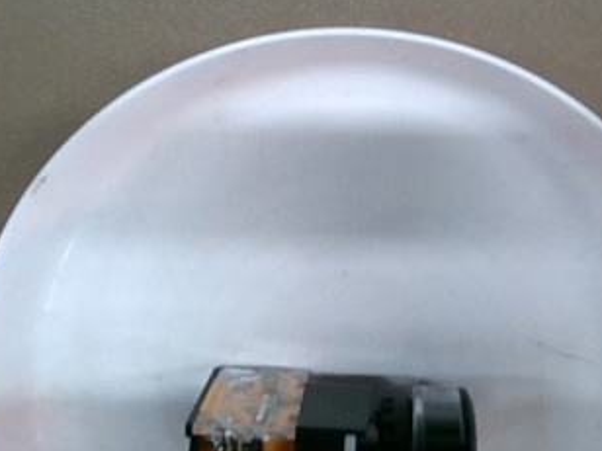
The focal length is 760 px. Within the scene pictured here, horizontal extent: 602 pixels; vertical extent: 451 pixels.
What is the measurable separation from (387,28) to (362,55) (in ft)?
0.053

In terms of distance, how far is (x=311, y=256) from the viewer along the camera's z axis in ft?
0.648

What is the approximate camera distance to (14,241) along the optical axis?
18.5 cm

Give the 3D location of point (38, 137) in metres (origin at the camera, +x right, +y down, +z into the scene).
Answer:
(-0.066, -0.022, 0.200)

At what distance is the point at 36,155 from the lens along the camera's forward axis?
201 mm

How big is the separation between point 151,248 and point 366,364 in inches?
2.51

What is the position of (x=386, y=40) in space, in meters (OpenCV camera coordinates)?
(0.019, -0.041, 0.166)

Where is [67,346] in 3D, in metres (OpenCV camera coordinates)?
(-0.060, 0.032, 0.206)

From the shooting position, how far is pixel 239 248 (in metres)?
0.199

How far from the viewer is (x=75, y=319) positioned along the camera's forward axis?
0.670 ft

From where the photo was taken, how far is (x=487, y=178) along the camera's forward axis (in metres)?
0.187

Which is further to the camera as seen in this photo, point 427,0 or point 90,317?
point 90,317

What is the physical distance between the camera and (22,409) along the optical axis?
0.203 m

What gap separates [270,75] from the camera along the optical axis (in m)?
0.181

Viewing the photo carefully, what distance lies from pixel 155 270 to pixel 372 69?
77 millimetres

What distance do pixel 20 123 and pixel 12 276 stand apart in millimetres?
39

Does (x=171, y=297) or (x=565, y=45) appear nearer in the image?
(x=565, y=45)

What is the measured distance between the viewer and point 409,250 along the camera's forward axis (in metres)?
0.194

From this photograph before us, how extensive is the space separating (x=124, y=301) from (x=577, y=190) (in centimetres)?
12.0

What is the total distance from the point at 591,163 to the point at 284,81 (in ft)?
0.250
